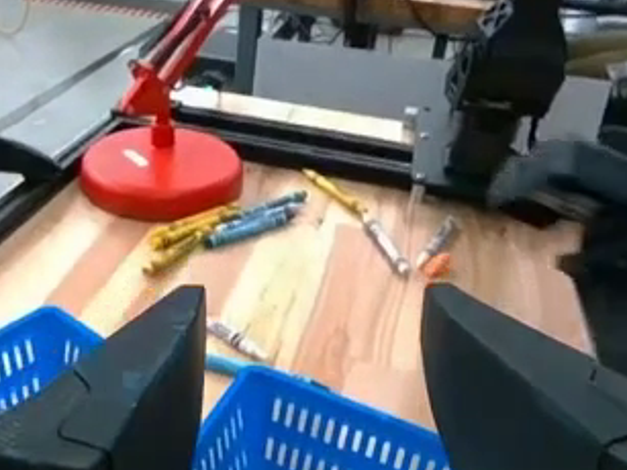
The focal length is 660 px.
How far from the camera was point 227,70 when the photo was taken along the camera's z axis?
1.989 meters

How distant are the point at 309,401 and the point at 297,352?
0.350ft

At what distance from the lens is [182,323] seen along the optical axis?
8.8cm

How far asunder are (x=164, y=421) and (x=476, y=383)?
40 mm

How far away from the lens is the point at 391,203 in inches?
24.78

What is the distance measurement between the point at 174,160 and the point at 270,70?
1.017 meters

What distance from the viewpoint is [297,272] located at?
0.514 m

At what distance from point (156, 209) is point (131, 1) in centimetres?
458.5

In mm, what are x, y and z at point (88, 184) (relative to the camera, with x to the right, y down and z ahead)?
(-196, -43, 559)

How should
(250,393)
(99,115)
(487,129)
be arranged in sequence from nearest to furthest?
(250,393), (487,129), (99,115)

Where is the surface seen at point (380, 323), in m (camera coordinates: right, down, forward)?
(0.046, 0.062, 0.473)

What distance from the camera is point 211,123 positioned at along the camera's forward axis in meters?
0.711

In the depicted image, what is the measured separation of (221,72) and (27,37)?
2276 mm

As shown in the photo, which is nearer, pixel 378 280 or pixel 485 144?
pixel 378 280

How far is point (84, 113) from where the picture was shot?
2.870 metres

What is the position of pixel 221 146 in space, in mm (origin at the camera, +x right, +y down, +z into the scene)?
(-90, -86, 633)

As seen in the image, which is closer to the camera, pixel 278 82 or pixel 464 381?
pixel 464 381

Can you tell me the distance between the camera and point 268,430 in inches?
13.47

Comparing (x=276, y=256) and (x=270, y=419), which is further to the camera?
(x=276, y=256)

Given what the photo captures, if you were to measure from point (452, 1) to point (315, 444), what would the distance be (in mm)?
1427

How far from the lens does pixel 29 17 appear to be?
403.9cm

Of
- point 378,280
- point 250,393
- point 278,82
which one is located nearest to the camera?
point 250,393

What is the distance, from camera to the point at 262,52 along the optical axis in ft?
5.110
